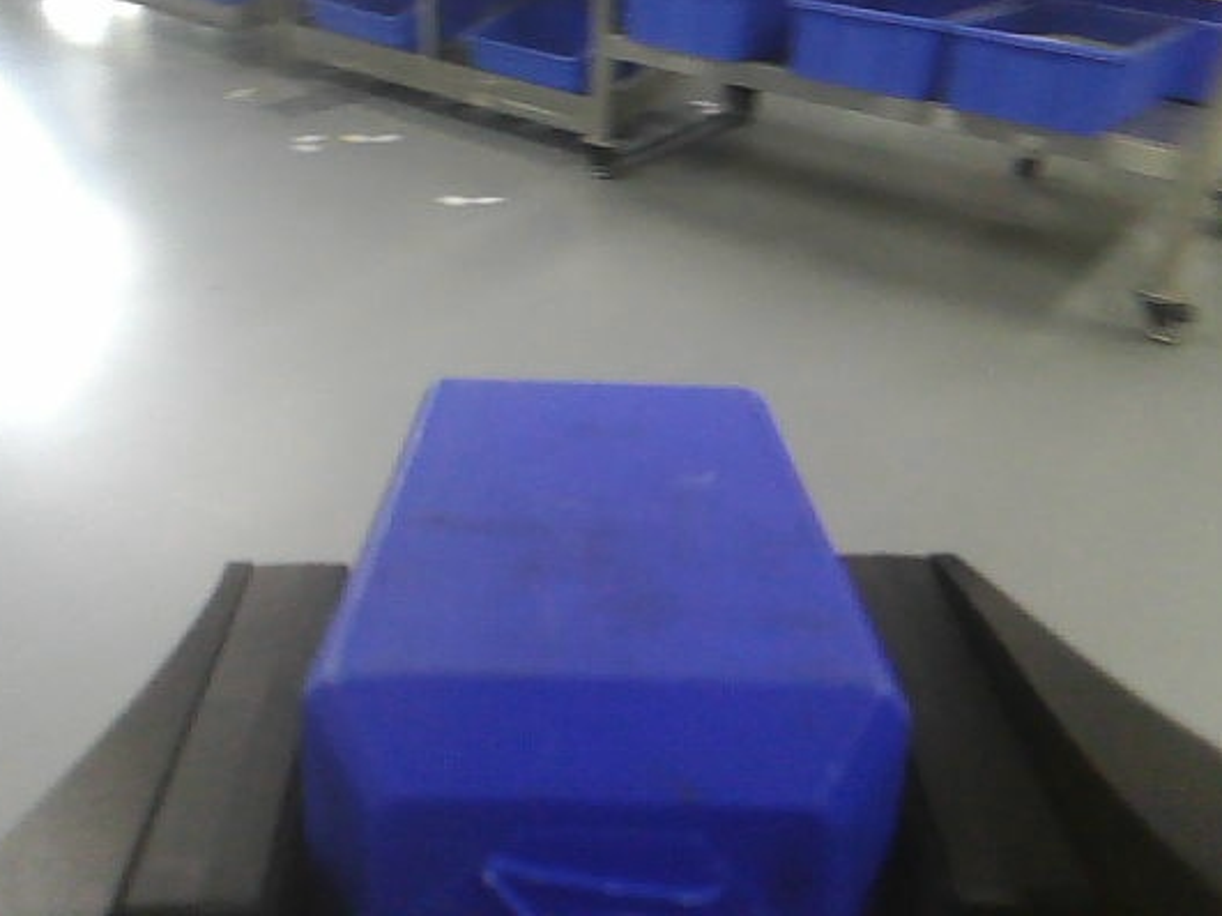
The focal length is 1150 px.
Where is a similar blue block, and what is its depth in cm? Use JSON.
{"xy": [604, 691], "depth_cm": 8.1}
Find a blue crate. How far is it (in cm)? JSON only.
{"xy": [871, 35], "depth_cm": 216.3}
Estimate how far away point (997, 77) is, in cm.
201.6
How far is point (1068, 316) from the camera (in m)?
2.26
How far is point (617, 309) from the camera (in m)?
2.32
